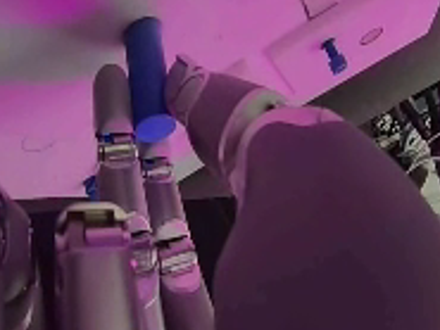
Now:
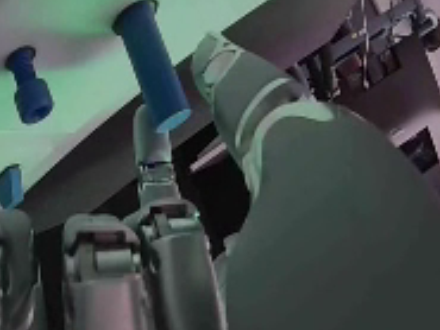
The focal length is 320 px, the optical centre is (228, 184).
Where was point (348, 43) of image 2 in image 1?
out of view
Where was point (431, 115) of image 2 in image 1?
out of view
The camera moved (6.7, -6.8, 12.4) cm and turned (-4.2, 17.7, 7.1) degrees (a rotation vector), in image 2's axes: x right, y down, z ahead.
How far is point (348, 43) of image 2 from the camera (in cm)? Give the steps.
In image 1: out of view, so can't triangulate
Depth by eye ≈ 131.8 cm
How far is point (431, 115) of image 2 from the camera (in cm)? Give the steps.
In image 1: out of view, so can't triangulate
Depth by eye ≈ 132.6 cm
